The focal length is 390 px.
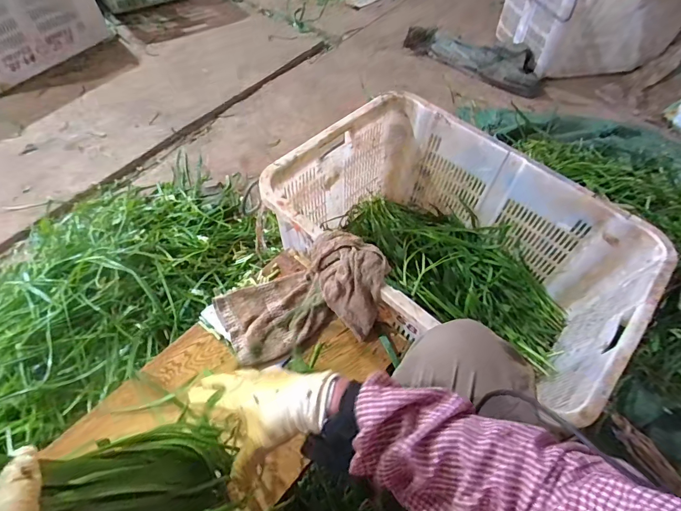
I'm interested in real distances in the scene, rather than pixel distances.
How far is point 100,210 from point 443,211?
97.6cm

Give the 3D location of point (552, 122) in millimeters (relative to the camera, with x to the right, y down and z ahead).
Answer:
(1020, -638, 1890)

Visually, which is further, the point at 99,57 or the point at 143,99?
the point at 99,57

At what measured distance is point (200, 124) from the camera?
145.5cm

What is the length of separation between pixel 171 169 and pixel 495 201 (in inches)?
39.43

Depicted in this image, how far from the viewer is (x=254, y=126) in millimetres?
1508

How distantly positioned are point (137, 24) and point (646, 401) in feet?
7.816

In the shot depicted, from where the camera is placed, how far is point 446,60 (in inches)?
78.58

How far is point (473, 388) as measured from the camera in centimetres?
43.3

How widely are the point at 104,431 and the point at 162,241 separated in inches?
19.80

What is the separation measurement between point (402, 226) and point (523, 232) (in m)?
0.311

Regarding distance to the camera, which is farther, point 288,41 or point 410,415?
point 288,41

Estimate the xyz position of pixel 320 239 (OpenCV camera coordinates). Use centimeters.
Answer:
(-3.5, -2.7, 69.5)

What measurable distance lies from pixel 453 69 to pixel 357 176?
1.206 metres

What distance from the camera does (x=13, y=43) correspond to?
1464mm

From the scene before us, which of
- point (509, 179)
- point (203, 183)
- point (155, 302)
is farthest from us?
point (203, 183)

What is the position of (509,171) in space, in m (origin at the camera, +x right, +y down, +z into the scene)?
(0.405, -0.202, 0.942)

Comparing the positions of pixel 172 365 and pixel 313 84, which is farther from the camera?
pixel 313 84

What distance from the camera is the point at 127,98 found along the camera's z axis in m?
1.506

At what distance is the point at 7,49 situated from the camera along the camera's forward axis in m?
1.449

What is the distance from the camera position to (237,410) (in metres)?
0.426

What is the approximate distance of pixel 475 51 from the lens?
2.012 meters

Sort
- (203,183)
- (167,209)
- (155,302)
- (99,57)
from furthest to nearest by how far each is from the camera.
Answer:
(99,57) → (203,183) → (167,209) → (155,302)
